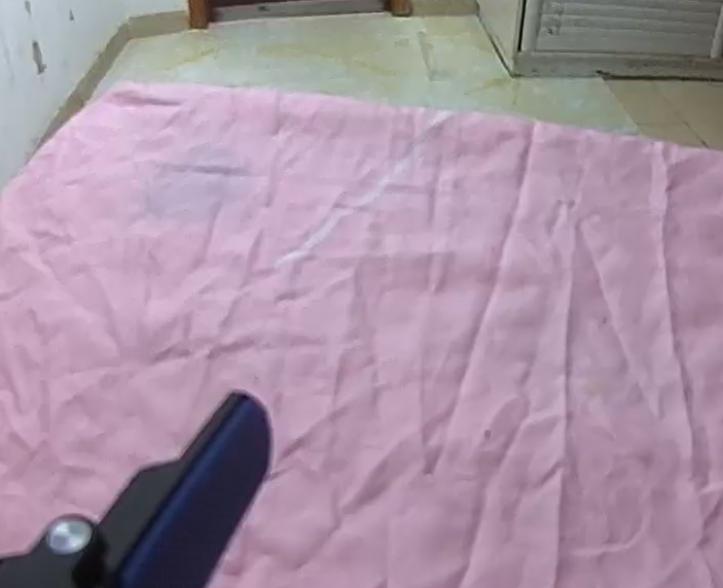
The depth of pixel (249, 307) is 22.1cm.
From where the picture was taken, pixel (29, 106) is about 157.7cm away.
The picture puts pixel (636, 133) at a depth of 169.2cm.
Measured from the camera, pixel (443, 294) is 22.1cm away.
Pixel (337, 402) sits 19.1cm from the camera.
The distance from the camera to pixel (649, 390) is 18.4cm.
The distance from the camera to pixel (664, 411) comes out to 17.8cm.
